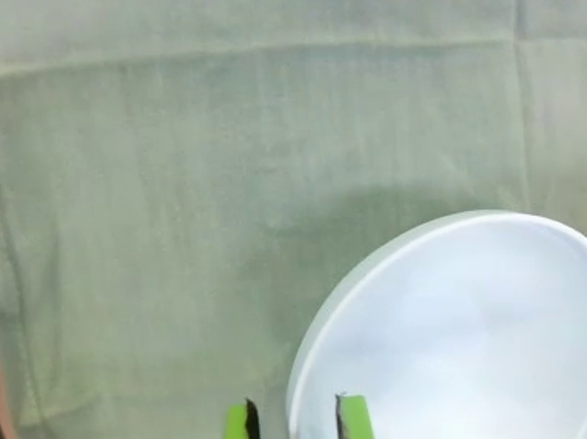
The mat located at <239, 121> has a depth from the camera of 177 millimetres.
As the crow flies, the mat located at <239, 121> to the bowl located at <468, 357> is 109 millimetres.
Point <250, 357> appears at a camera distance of 186 millimetres.
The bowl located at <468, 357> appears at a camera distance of 177 millimetres.
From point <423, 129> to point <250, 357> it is 101 millimetres.
